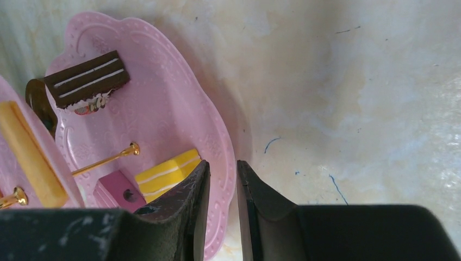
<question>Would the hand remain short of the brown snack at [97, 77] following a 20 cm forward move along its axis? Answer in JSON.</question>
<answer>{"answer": false}</answer>
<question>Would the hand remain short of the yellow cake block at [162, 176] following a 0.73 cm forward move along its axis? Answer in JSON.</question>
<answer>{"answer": true}</answer>
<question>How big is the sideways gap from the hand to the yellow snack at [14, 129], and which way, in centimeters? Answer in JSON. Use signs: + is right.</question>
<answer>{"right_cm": -10.1}</answer>
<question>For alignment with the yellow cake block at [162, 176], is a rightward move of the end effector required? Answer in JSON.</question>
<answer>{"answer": false}</answer>
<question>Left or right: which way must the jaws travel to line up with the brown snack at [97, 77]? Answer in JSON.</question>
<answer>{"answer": "left"}</answer>
